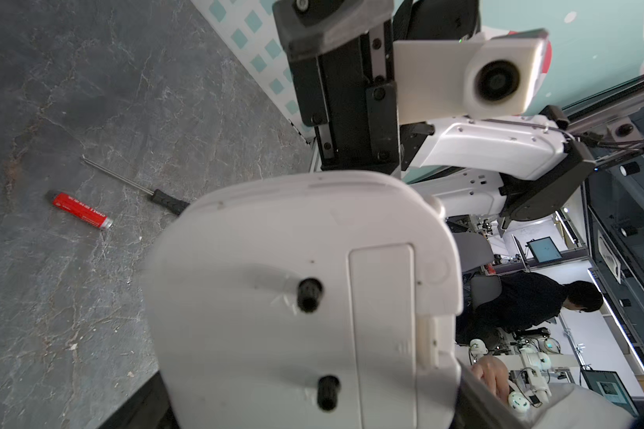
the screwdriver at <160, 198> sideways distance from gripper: 17.8 cm left
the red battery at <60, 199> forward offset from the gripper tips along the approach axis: 16.6 cm
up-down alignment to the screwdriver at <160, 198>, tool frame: 2.5 cm down
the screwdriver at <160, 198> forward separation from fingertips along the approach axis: 23.6 cm
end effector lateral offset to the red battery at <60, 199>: 22.9 cm left
